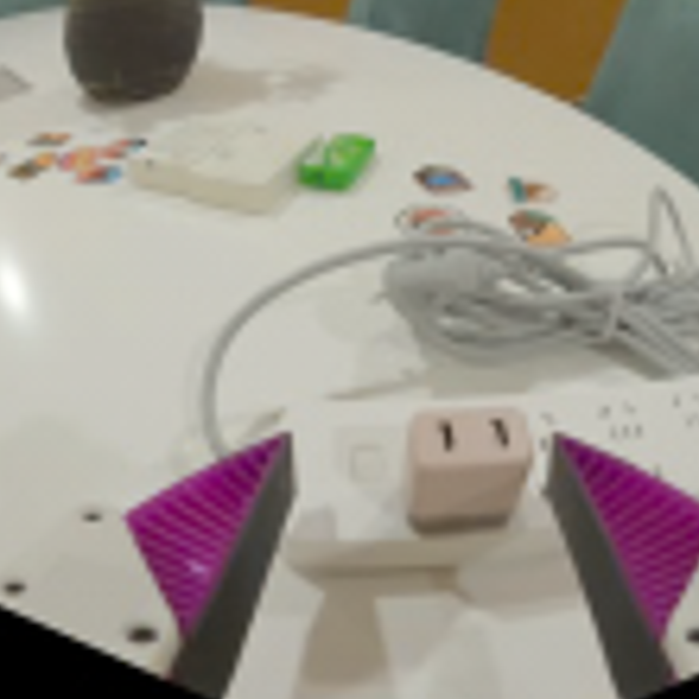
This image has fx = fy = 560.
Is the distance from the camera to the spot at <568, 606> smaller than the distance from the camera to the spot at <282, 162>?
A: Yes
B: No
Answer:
A
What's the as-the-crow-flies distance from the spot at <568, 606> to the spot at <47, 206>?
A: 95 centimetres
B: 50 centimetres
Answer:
B
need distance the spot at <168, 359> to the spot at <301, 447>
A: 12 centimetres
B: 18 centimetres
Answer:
A
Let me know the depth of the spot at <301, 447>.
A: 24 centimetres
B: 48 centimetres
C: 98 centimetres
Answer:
A
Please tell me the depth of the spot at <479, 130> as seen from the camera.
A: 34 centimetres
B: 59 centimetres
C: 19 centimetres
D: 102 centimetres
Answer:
B
